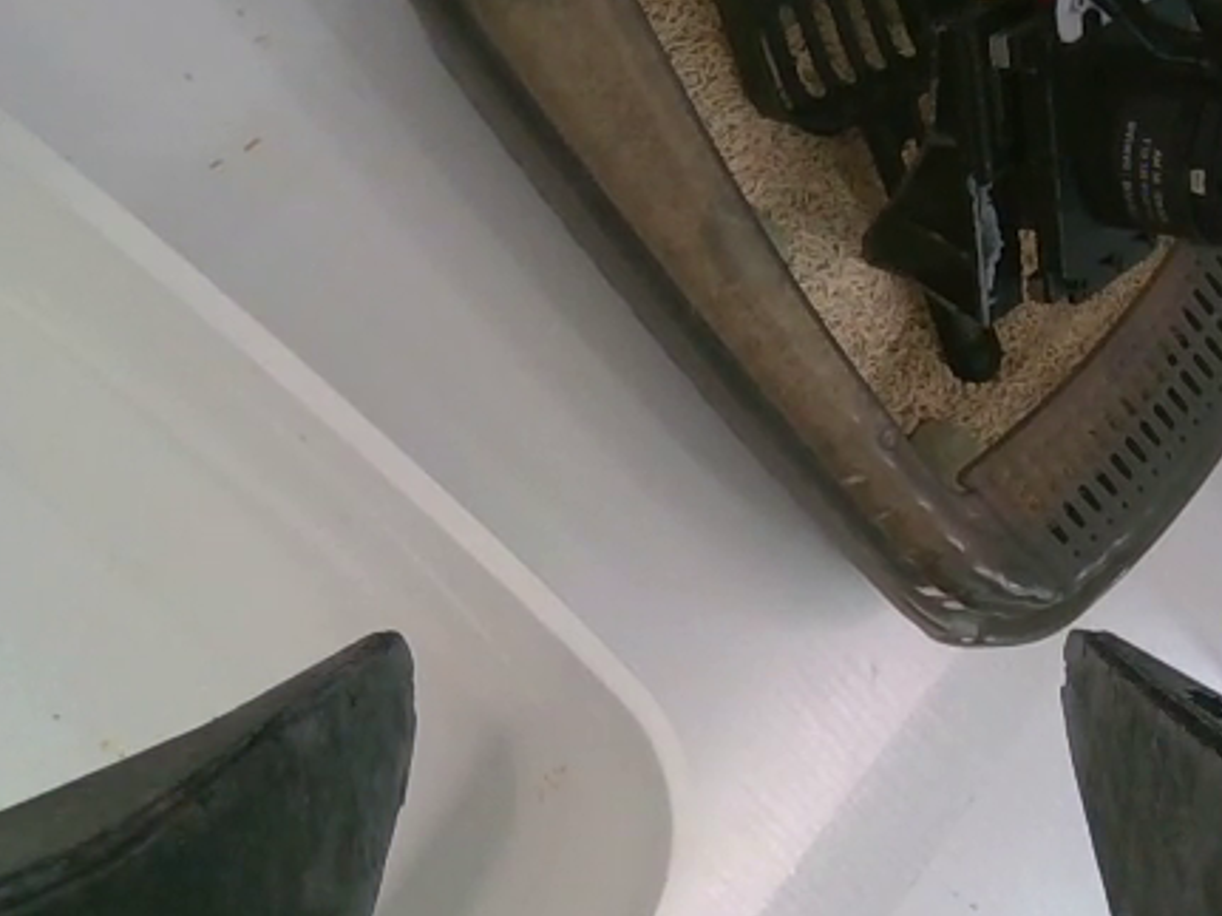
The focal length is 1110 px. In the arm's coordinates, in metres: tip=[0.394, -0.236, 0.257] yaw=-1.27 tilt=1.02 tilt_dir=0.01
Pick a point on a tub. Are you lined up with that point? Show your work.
Tub: at (63, 545)
Going straight down, the gripper lands at: (445, 632)
Offset right in the image ≈ -0.108 m
Offset up in the image ≈ 0.026 m
Image right, in the arm's axes = (cos(yaw), sin(yaw)) = (cos(-1.27), sin(-1.27)) = (0.296, -0.955)
Image up, in the arm's axes = (-sin(yaw), cos(yaw)) = (0.955, 0.296)
Move = offset right · image right + offset up · image up = -0.108 · (0.296, -0.955) + 0.026 · (0.955, 0.296) = (-0.007, 0.111) m
Goal = tip + move = (0.394, -0.236) + (-0.007, 0.111) = (0.387, -0.125) m
Distance to move = √((-0.007)² + 0.111²) = 0.111 m
Lined up (within 0.02 m)? 0.111 ≥ 0.02, so no
